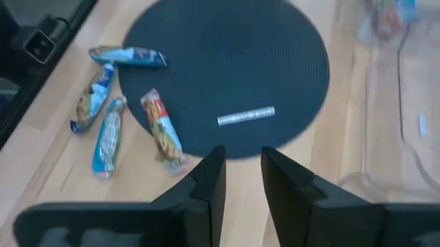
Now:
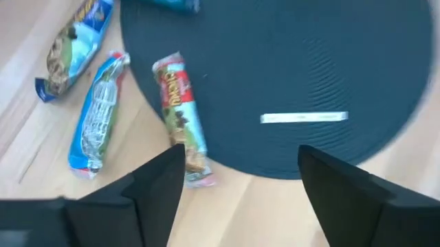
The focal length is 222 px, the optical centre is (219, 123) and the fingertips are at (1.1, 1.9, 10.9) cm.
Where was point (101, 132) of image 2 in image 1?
[112, 146]
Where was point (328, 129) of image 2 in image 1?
[263, 121]
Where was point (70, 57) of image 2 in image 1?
[90, 104]
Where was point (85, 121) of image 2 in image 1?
[102, 140]
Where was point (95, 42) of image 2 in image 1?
[105, 93]
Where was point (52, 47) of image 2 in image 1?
[79, 100]
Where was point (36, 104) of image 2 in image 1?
[70, 139]
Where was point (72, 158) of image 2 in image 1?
[95, 165]
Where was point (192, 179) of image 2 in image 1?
[174, 166]
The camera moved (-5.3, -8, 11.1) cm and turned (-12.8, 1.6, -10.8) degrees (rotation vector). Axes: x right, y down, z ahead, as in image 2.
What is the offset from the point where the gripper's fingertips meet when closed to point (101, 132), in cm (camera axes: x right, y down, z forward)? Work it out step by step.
Match in image 1: (112, 146)
Lens distortion: small
Corrected for the turn = (112, 146) rotated by (12.8, -1.6, 10.8) degrees = (105, 75)
Parallax in y = 75 − 132 = -57 px
Pixels from centre = 75 − 123 = -48 px
Depth = (focal length × move down − pixels from centre × move ahead) ÷ parallax = (222 × (-8) − (-48) × 11.1) ÷ (-57) = (-1776 − (-532.8)) ÷ (-57) = -1243.2 ÷ (-57) = 21.8 cm
Right of the camera = (x − centre x) × depth ÷ focal length = (101 − 219) × 21.8 ÷ 222 = -11.6 cm
Down from the camera = (y − centre y) × depth ÷ focal length = (132 − 123) × 21.8 ÷ 222 = 0.9 cm
From the fingertips = (right, down, depth) − fingertips = (-11.6, 0.9, 21.8) − (1.1, 1.9, 10.9) = (-12.7, -1.0, 10.9) cm
Between the fingers? no
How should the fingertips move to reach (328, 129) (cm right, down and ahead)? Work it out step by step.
Match in image 1: (263, 121)
Lens distortion: small
Corrected for the turn = (263, 121) rotated by (12.8, -1.6, 10.8) degrees = (262, 79)
Parallax in x = 262 − 328 = -66 px
Pixels from centre = 262 − 219 = 43 px
Depth = (focal length × move right − pixels from centre × move ahead) ÷ parallax = (222 × (-5.3) − 43 × 11.1) ÷ (-66) = (-1176.6 − 477.3) ÷ (-66) = -1653.9 ÷ (-66) = 25.1 cm
Right of the camera = (x − centre x) × depth ÷ focal length = (328 − 219) × 25.1 ÷ 222 = 12.3 cm
Down from the camera = (y − centre y) × depth ÷ focal length = (129 − 123) × 25.1 ÷ 222 = 0.7 cm
From the fingertips = (right, down, depth) − fingertips = (12.3, 0.7, 25.1) − (1.1, 1.9, 10.9) = (11.2, -1.2, 14.2) cm
Between the fingers? no
